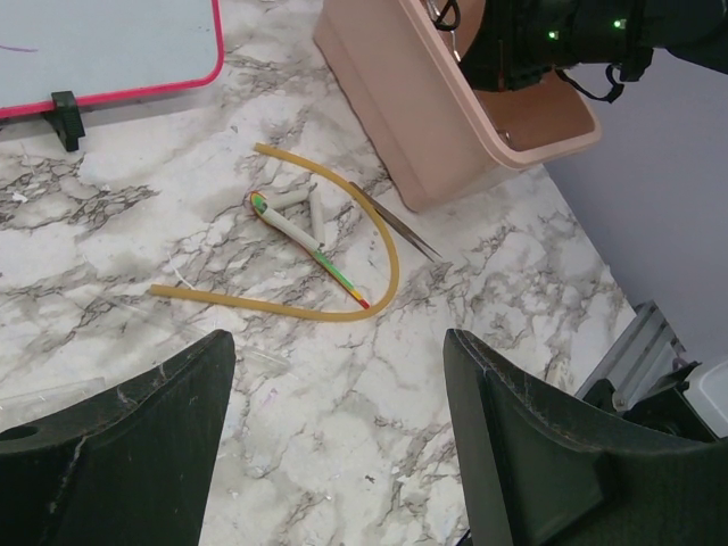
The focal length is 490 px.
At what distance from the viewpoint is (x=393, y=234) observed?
0.510 m

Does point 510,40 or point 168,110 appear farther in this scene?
point 510,40

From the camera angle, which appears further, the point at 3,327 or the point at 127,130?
the point at 127,130

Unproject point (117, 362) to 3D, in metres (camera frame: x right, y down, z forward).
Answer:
(-0.165, 0.060, 0.327)

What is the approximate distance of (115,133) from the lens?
38.8 cm

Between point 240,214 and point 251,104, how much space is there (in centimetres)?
12.4

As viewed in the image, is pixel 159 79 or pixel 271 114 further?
pixel 271 114

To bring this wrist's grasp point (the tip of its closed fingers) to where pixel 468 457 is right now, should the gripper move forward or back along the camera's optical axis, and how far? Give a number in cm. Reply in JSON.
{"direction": "back", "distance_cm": 3.1}

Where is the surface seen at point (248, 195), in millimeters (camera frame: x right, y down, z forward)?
(-101, -68, 433)

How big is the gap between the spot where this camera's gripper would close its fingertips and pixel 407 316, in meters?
0.336

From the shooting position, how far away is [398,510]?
0.398 metres

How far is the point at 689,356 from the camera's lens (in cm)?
73.3

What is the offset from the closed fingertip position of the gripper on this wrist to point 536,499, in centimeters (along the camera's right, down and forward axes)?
(3.4, 1.5, -7.3)

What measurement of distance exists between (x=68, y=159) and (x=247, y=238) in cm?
14.2

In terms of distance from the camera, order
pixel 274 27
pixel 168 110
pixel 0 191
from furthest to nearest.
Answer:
pixel 274 27
pixel 168 110
pixel 0 191

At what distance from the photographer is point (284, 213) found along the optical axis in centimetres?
44.8

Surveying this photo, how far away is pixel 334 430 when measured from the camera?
1.290 feet

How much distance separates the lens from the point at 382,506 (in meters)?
0.391

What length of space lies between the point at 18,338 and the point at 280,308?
17.8 cm

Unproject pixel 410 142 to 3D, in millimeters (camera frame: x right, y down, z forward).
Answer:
(46, -129, 491)

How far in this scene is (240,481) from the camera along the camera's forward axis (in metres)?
0.340

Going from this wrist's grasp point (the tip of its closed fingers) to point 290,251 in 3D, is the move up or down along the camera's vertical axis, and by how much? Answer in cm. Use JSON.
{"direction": "up", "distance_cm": 3.9}

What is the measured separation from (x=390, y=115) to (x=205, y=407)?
0.434 meters

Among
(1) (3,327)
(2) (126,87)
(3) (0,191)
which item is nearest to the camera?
(1) (3,327)

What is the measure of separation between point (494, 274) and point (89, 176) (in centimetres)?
42.1

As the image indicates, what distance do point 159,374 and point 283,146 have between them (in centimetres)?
40.0

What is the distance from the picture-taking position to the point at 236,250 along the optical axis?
1.332 feet
